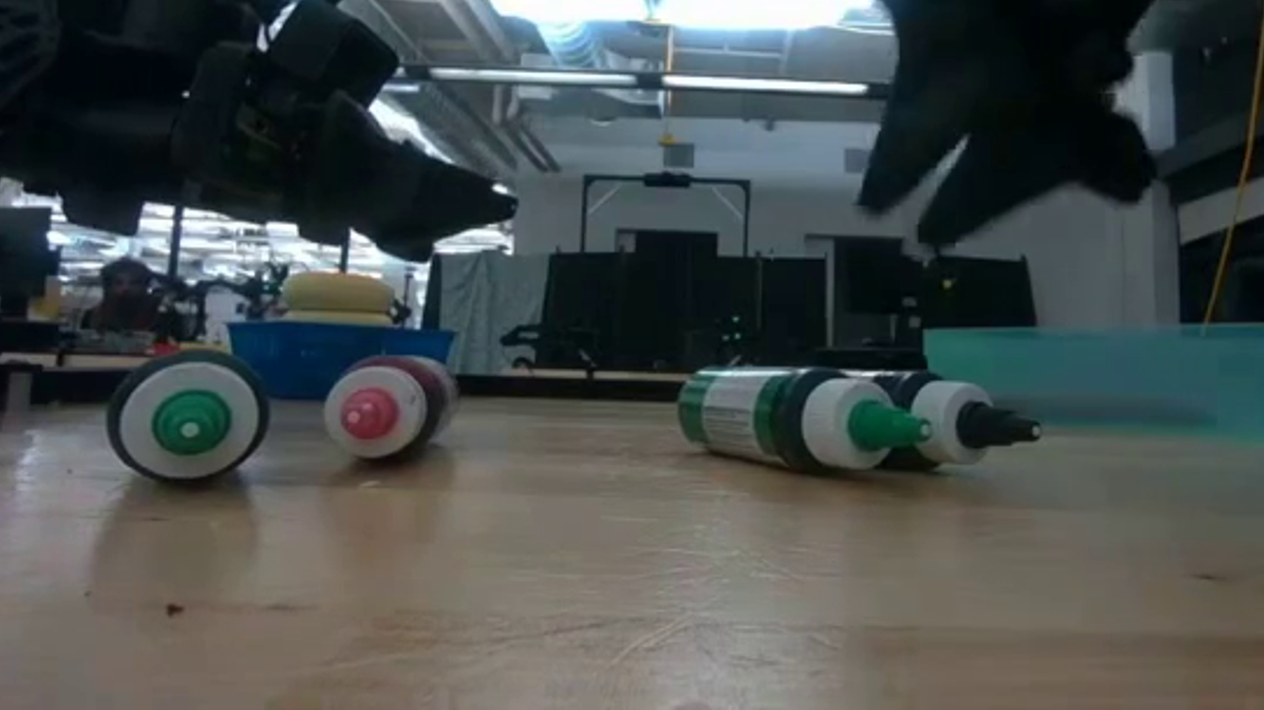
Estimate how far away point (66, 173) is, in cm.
39.5
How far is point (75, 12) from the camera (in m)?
0.393
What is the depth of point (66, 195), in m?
0.373
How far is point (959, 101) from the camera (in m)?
0.260
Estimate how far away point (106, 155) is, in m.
0.365
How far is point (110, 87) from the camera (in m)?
0.380
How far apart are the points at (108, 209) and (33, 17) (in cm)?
9.6
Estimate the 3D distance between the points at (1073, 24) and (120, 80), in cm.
44.2
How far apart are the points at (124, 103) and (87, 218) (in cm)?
6.0
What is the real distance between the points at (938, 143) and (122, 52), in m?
0.400
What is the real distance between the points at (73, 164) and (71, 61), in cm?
4.9
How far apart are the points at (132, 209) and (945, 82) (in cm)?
41.2
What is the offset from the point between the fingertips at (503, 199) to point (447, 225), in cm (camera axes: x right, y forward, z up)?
-3.3, 1.5, -1.1
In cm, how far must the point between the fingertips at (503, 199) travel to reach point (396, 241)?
6.7
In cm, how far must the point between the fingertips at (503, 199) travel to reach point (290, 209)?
9.8
